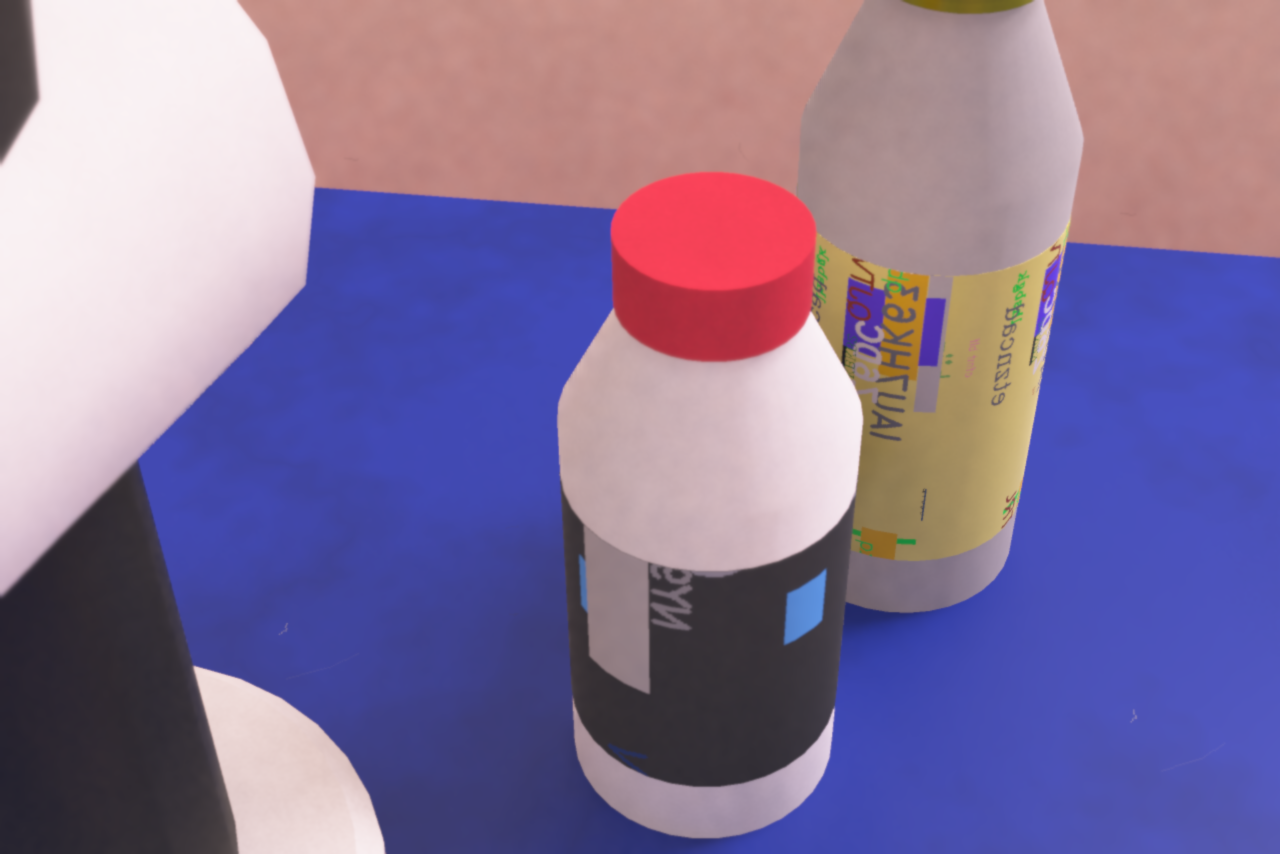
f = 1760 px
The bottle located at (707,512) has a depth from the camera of 0.262 meters.
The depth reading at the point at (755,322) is 0.251 meters.
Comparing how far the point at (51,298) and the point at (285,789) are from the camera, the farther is the point at (285,789).
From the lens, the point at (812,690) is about 0.300 meters away.
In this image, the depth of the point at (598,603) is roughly 0.286 meters.
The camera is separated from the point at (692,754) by 0.299 meters.
